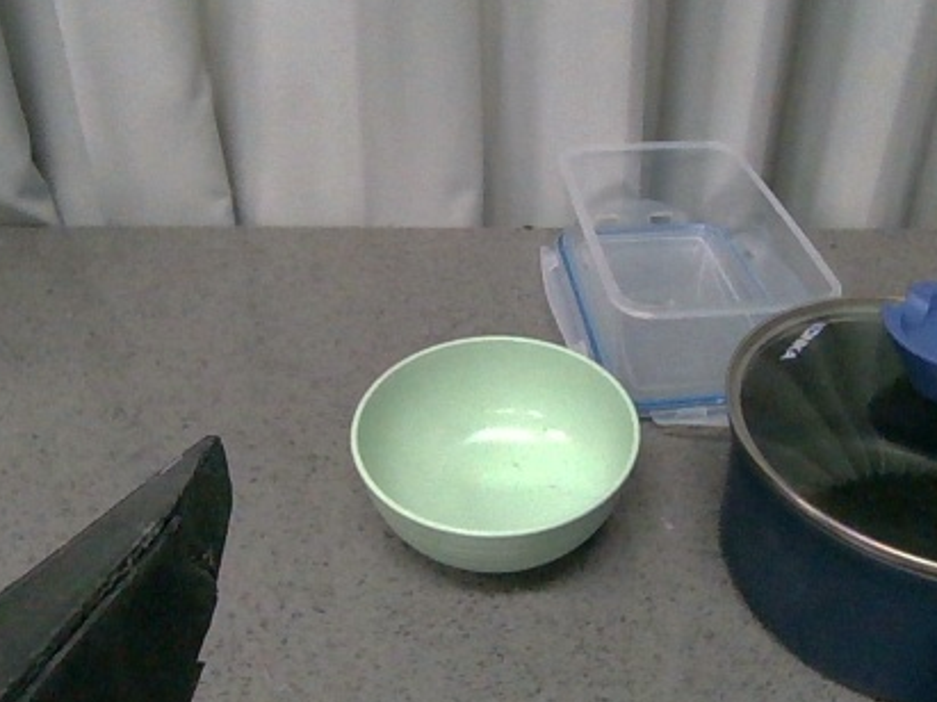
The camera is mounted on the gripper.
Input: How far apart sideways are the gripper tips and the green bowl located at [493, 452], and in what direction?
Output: 0.7 inches to the left.
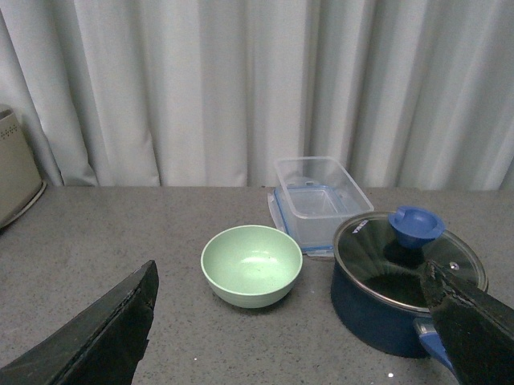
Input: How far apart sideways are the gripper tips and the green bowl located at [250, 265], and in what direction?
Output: 0.7 inches to the left.
